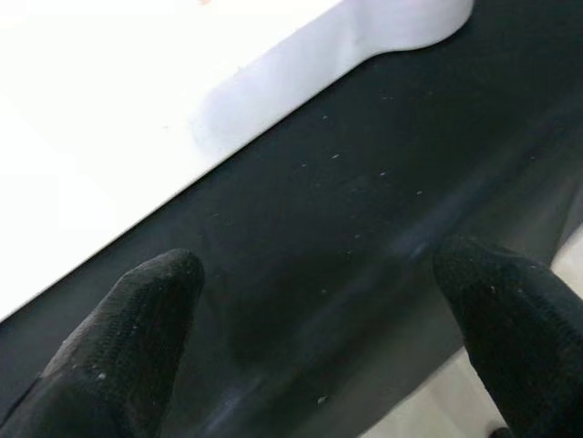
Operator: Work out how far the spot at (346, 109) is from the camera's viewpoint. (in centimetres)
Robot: 17.9 centimetres
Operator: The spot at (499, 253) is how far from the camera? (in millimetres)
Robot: 79 millimetres
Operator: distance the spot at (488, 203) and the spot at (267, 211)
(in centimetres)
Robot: 9.0 centimetres
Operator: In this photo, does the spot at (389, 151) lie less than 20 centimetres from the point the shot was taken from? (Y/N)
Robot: Y
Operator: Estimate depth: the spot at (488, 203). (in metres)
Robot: 0.147 metres
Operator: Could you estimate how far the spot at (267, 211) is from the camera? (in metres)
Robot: 0.163 metres
